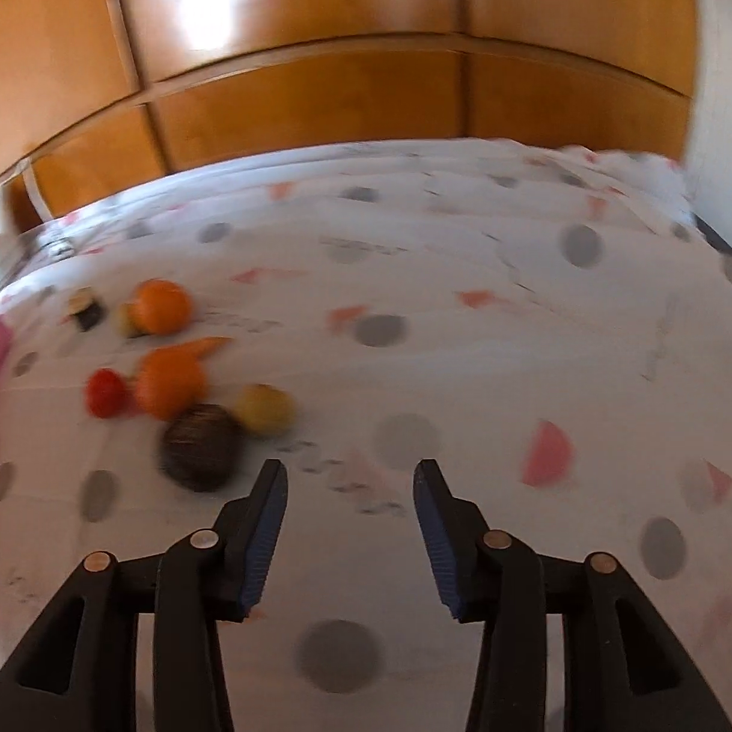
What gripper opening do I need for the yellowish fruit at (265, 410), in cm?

Around 2.8 centimeters across.

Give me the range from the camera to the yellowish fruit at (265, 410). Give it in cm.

Approximately 16.2 centimeters.

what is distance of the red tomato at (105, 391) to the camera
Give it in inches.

About 7.1 inches from the camera.

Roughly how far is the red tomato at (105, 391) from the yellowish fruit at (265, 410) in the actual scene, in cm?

Around 10.5 centimeters, point to point.

